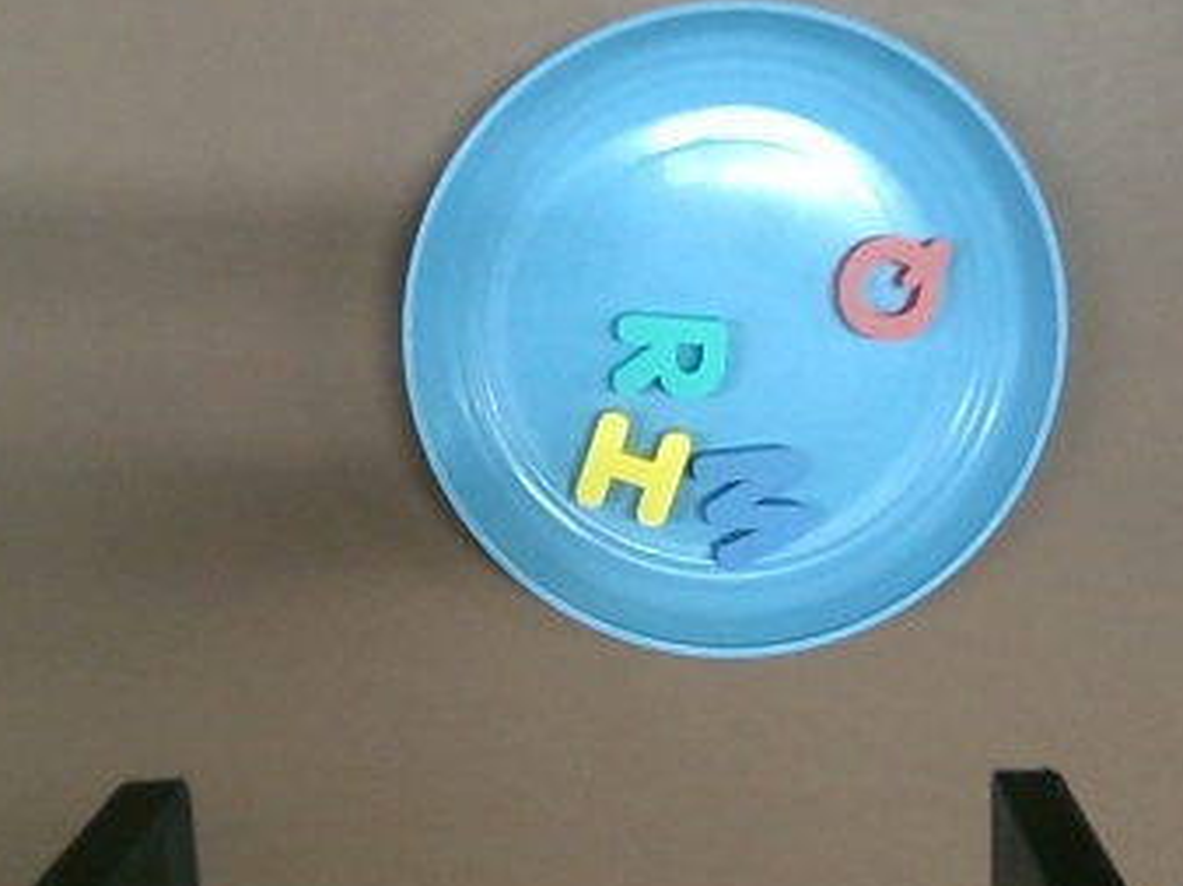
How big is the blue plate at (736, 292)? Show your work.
True size: about 19.8 cm
Edges: (404, 329), (1065, 329)
Size in pixels = 1065 - 404 = 661 px
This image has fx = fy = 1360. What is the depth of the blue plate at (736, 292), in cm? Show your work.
Distance from the camera = focal length * true size / size in pixels = 1360 * 19.8 / 661 = 40.7 cm
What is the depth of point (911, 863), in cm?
45.3
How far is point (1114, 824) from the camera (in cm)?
45.5
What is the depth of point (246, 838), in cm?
43.9
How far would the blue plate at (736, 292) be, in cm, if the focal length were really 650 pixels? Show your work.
Distance from the camera = focal length * true size / size in pixels = 650 * 19.8 / 661 = 19.5 cm
